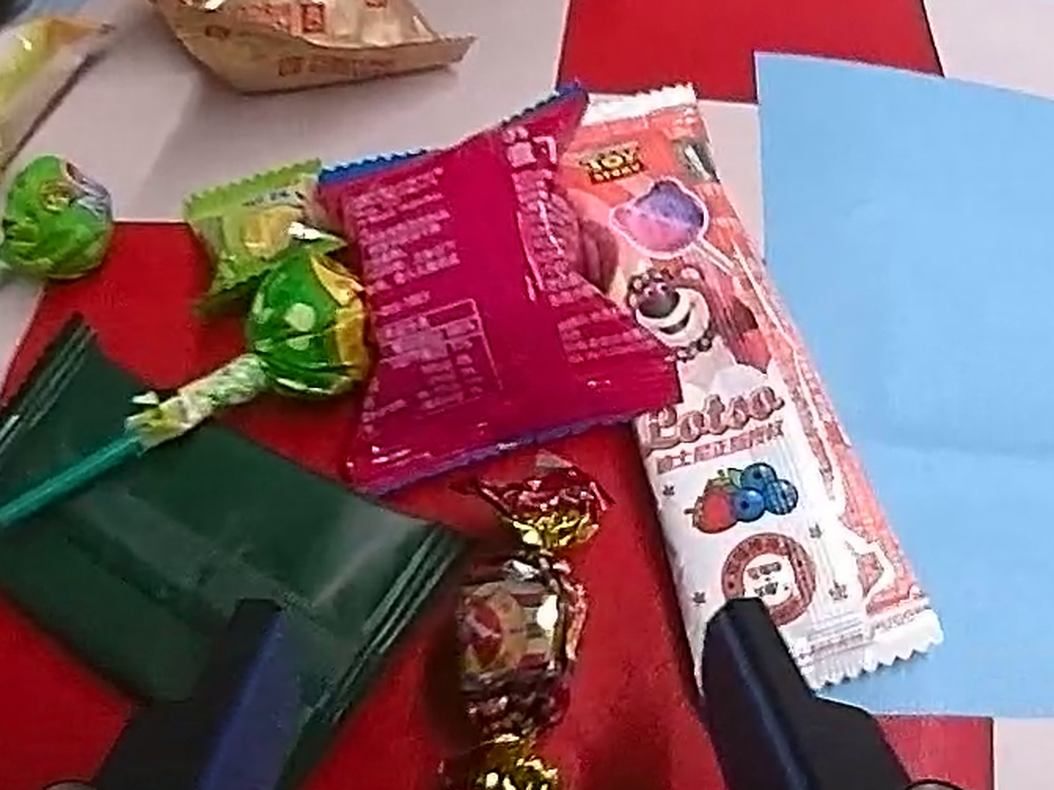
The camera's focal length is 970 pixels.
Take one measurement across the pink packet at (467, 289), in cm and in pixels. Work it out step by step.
Real size ≈ 5.5 cm
Opposite edges: (422, 154), (519, 444)
Size in the image = √((519 − 422)² + (444 − 154)²) = 306 px
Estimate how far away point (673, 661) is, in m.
0.146
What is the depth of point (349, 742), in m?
0.141
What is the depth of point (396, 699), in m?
0.145
